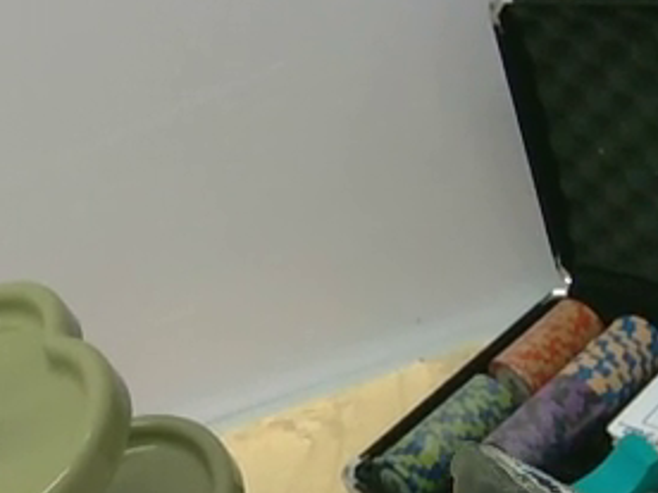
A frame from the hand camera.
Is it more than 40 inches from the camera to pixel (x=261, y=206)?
No

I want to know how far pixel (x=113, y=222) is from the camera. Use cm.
65.8 centimeters

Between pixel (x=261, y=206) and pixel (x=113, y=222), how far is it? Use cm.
10.5 centimeters

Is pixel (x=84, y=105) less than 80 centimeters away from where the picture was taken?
Yes

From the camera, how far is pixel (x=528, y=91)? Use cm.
58.6 centimeters

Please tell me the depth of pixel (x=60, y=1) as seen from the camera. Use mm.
583 millimeters

